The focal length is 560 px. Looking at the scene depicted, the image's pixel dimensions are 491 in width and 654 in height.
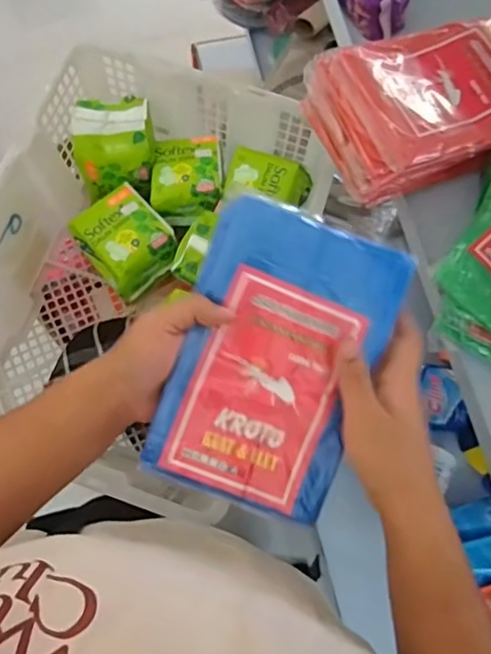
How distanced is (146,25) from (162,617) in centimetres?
237.0

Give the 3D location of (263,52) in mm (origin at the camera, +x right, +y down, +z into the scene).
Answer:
(35, -535, 1060)

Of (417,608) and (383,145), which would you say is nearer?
(417,608)

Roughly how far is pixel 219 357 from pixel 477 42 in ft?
1.414

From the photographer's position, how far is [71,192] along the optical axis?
741 mm

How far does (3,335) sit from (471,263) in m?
0.542

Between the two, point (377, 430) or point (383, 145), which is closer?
point (377, 430)

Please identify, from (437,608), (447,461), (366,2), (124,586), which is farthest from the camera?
(447,461)

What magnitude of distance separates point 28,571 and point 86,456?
0.414 feet

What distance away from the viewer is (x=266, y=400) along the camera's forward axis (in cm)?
38.8

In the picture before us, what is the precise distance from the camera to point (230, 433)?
1.266ft

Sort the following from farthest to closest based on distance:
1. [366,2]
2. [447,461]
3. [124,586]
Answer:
[447,461] → [366,2] → [124,586]

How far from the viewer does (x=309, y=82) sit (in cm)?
53.1

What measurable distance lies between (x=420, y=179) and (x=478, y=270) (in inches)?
4.73

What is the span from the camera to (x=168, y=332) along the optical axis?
368mm

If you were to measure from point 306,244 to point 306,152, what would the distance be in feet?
1.171

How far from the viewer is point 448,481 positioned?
2.750ft

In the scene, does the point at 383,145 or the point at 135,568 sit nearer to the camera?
the point at 135,568

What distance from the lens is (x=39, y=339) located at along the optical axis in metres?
0.713

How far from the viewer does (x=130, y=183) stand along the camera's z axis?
0.704 meters

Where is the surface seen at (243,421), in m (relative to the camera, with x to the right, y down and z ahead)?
(-0.001, 0.065, 0.387)

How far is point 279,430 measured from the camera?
389 mm

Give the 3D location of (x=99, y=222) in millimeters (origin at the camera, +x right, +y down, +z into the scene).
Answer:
(-178, -128, 674)
